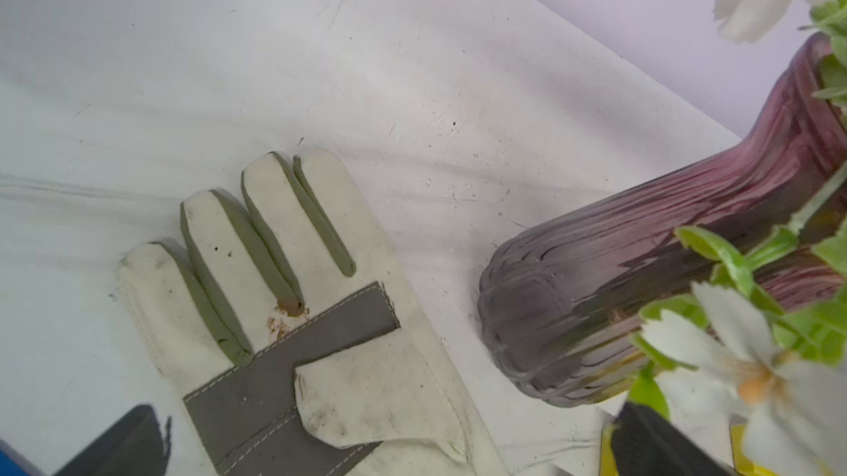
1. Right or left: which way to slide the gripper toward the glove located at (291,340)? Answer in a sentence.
To bring the tool in line with the glove located at (291,340), nudge it left.
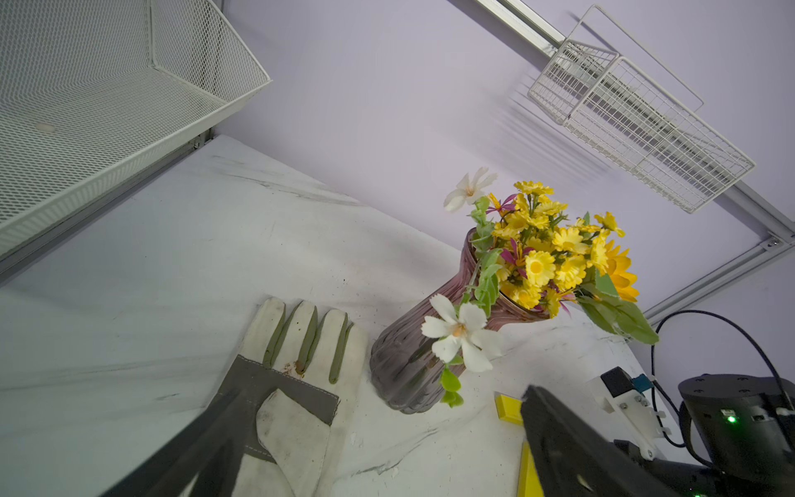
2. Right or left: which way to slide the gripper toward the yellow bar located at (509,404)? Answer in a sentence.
To bring the tool in line with the yellow bar located at (509,404), nudge it right.
